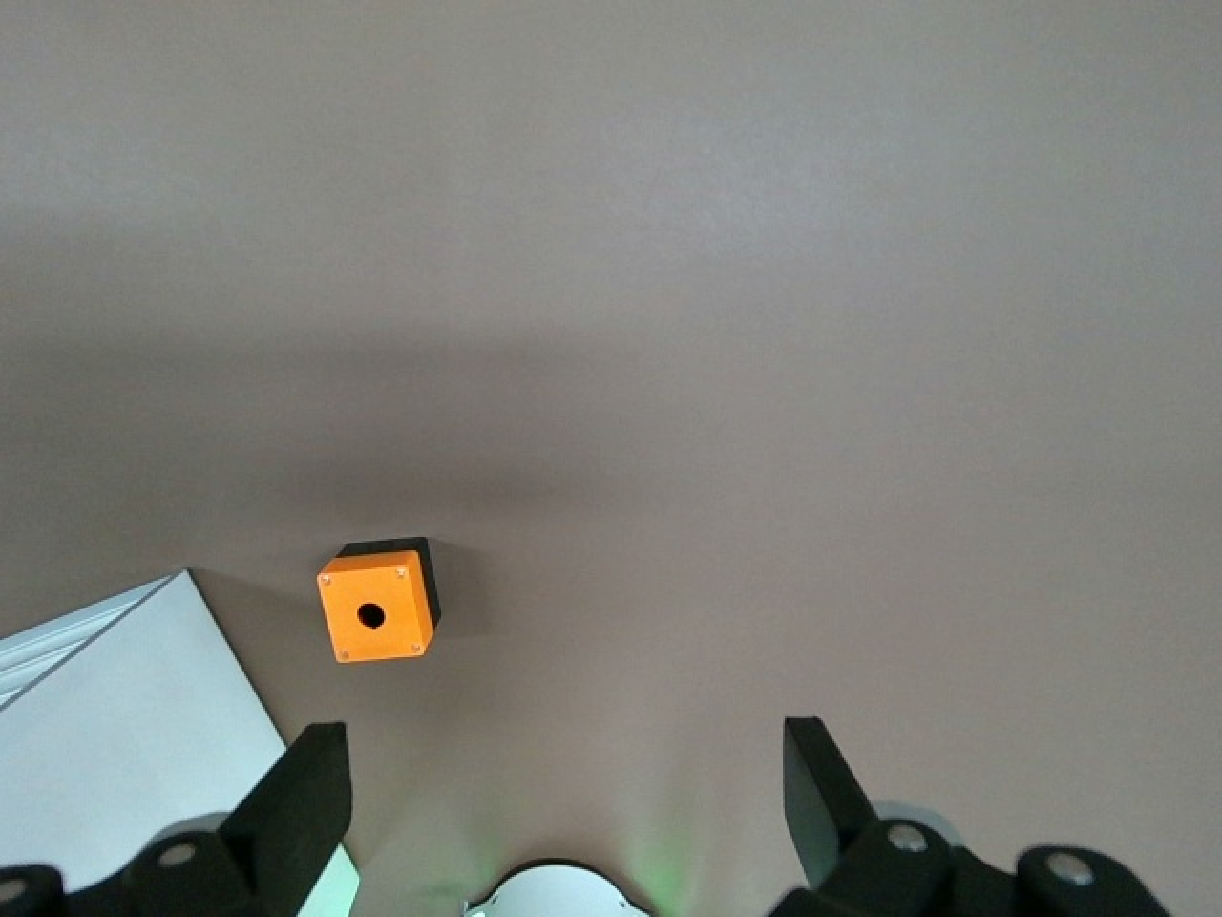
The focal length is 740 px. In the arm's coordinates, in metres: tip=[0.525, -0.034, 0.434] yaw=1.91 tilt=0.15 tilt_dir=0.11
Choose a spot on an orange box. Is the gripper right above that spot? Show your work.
Orange box: pixel (375, 602)
Going straight down, the gripper lands at: (615, 392)
Offset right in the picture: about -0.186 m
Offset up in the picture: about -0.152 m
Picture right, in the arm's axes = (cos(yaw), sin(yaw)) = (cos(1.91), sin(1.91)) = (-0.333, 0.943)
Picture up, in the arm's axes = (-sin(yaw), cos(yaw)) = (-0.943, -0.333)
Move = offset right * picture right + offset up * picture up = -0.186 * (-0.333, 0.943) + (-0.152) * (-0.943, -0.333) = (0.205, -0.125) m
New position = tip + move = (0.525, -0.034) + (0.205, -0.125) = (0.730, -0.159) m
Length of the move = sqrt(0.205^2 + (-0.125)^2) = 0.240 m
Lined up (within 0.02 m)? 0.240 >= 0.02, so no
